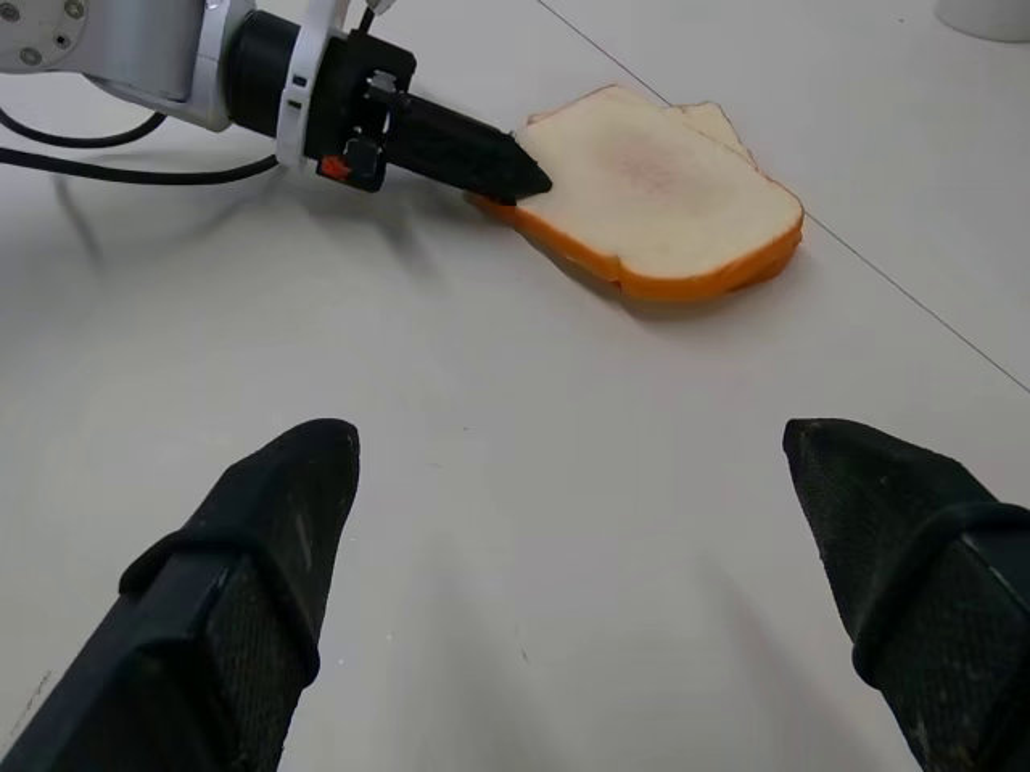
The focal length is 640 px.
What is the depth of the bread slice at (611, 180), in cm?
32.0
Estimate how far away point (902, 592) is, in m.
0.07
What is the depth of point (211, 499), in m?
0.07
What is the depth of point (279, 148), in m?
0.27
